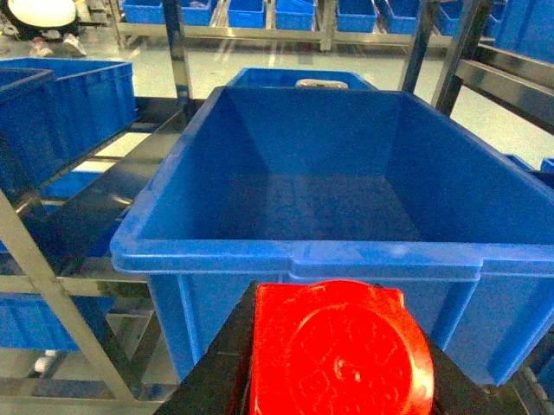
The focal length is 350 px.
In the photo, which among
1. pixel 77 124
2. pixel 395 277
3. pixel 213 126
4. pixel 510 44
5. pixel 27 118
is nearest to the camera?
pixel 395 277

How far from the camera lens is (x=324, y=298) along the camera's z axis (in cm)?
7.1

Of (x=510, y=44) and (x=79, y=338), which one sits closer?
(x=79, y=338)

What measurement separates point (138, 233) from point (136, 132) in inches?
36.58

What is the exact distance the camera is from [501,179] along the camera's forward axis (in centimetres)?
35.2

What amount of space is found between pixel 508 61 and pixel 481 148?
568mm

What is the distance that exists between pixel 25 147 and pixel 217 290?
546 mm

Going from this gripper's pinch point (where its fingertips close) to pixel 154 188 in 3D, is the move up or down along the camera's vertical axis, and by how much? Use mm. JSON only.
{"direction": "up", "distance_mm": 45}

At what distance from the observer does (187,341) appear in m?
0.27

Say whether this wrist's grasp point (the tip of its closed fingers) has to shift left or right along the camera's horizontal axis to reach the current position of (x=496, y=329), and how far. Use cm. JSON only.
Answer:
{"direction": "right", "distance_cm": 15.7}

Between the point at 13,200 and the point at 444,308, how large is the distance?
1.454ft

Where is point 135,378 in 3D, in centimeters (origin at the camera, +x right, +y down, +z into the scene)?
(-31.1, 34.1, 71.8)

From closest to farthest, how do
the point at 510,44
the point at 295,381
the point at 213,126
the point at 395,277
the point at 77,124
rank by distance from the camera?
the point at 295,381
the point at 395,277
the point at 213,126
the point at 77,124
the point at 510,44

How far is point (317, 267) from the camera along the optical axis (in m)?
0.21

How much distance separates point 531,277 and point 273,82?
93.3 cm

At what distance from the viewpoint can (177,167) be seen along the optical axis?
321mm

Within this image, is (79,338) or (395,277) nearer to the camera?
(395,277)

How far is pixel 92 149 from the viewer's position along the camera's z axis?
824 mm

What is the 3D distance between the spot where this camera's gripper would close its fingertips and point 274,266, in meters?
0.11

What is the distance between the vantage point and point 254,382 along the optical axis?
6.2cm

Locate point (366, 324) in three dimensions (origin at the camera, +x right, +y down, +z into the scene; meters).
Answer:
(0.016, 0.021, 0.067)

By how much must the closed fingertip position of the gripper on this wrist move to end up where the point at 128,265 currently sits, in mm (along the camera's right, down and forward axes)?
(-106, 9, 113)

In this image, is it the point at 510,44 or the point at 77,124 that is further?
the point at 510,44

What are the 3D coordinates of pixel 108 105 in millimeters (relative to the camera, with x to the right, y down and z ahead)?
(-459, -287, 897)

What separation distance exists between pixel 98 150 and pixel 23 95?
30.6cm

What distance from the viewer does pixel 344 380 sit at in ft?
0.20

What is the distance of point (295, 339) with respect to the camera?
0.07 metres
